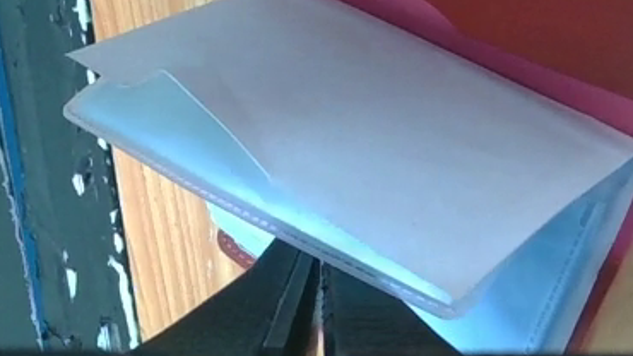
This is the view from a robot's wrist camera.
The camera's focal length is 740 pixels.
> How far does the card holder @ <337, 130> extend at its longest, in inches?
4.0in
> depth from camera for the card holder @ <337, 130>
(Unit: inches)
5.0in
